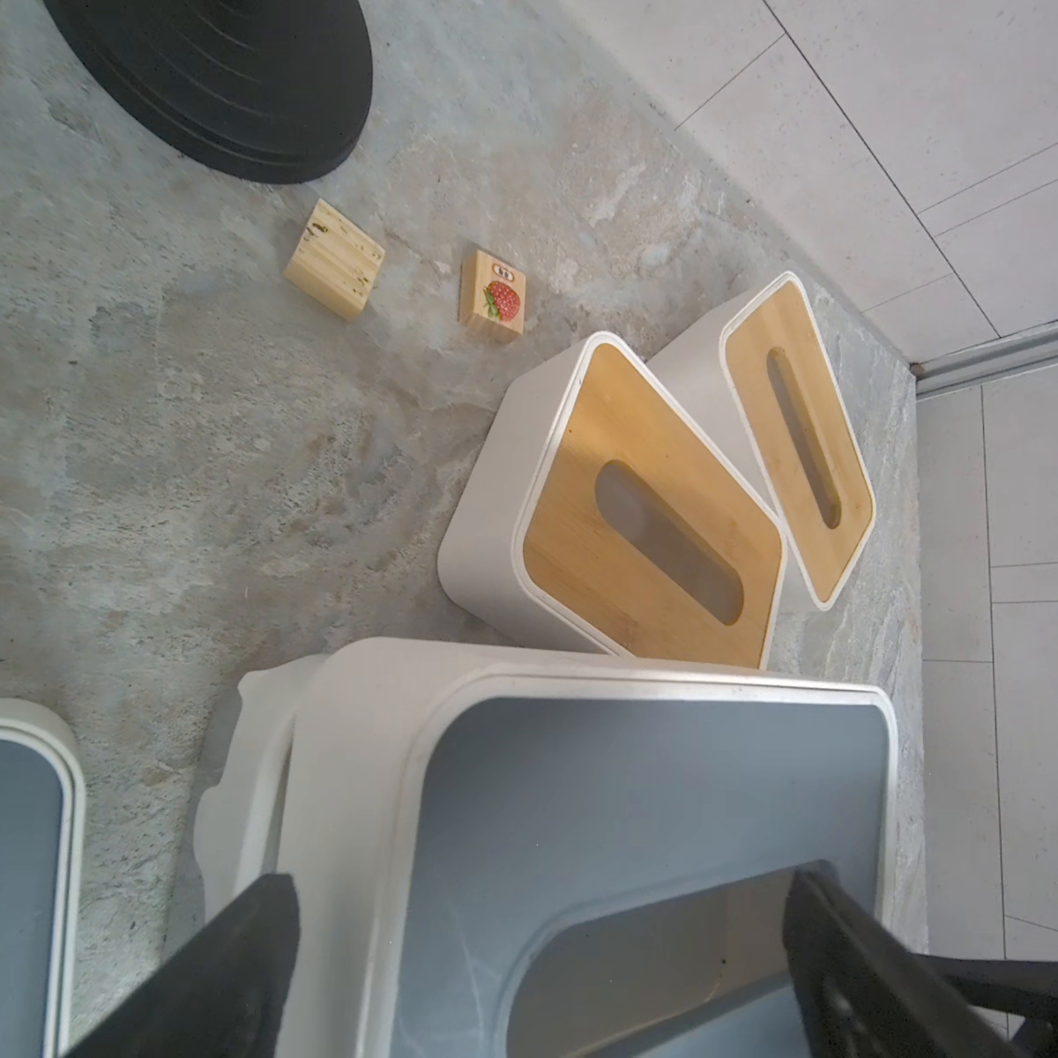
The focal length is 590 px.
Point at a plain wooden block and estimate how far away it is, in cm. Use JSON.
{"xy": [339, 255], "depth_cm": 23.1}
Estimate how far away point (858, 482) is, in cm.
41.4
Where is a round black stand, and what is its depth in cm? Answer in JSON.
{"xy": [245, 78], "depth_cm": 21.4}
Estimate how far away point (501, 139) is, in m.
0.305
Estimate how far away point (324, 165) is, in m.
0.238
